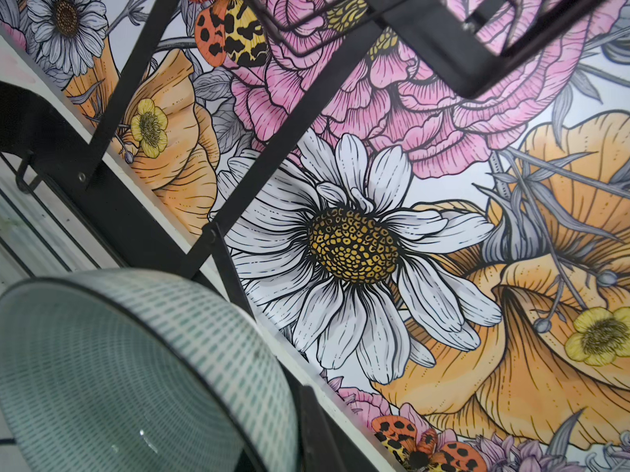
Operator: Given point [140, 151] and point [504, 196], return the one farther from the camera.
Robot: Point [140, 151], it's more distant.
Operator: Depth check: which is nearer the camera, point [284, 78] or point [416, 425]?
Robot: That would be point [284, 78].
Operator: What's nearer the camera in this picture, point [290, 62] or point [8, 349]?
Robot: Going with point [8, 349].
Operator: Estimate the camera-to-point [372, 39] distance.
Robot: Around 12.9 centimetres.
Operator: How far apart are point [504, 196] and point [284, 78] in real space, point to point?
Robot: Best guess: 24.7 centimetres.
